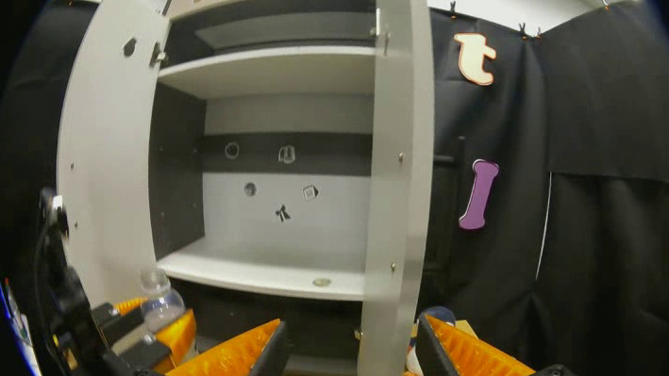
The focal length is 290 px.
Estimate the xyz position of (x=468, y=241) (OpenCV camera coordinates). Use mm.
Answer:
(492, 211, 950)

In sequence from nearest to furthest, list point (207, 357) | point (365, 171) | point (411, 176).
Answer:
point (207, 357) < point (411, 176) < point (365, 171)

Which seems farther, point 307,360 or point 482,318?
point 482,318

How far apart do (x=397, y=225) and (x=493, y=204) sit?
34.69 inches

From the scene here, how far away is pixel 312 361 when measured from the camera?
0.488 meters

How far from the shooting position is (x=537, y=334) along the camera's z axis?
79.7 centimetres

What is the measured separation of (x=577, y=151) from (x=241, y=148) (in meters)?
1.144

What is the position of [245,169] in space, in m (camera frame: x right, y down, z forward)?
(-0.244, -0.064, 0.764)

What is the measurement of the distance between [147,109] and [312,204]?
507 millimetres

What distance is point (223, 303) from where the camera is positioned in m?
0.656

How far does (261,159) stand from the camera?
0.758 m

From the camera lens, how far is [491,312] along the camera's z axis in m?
0.965

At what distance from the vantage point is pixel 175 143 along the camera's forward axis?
0.608 meters

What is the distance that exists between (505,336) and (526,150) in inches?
37.27

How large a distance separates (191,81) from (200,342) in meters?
0.655

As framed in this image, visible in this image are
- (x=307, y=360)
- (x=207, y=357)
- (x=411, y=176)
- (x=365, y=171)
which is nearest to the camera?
(x=207, y=357)

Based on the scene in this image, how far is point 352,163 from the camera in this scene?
0.737 meters

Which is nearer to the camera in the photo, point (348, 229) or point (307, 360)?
point (307, 360)

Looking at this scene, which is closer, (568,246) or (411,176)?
(411,176)

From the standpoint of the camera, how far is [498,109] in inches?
35.09

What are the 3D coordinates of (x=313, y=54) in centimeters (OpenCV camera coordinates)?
(-3.6, -25.2, 41.6)

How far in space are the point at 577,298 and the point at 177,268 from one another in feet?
4.117

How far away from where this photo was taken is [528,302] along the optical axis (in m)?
0.934
